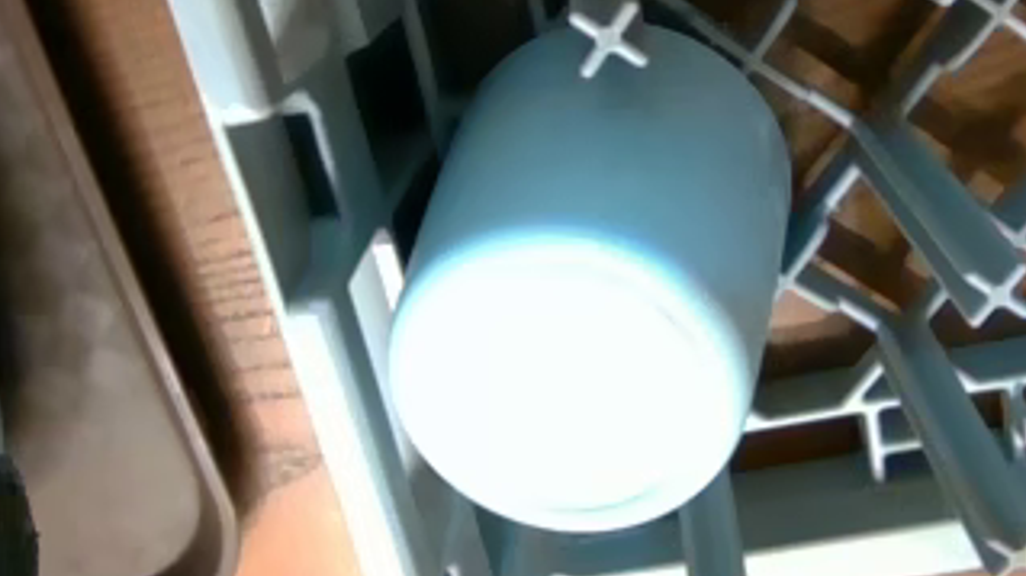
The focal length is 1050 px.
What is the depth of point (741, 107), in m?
0.205
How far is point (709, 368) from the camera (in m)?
0.153
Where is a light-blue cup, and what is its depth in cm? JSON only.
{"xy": [580, 323], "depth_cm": 15.2}
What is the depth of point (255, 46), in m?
0.149
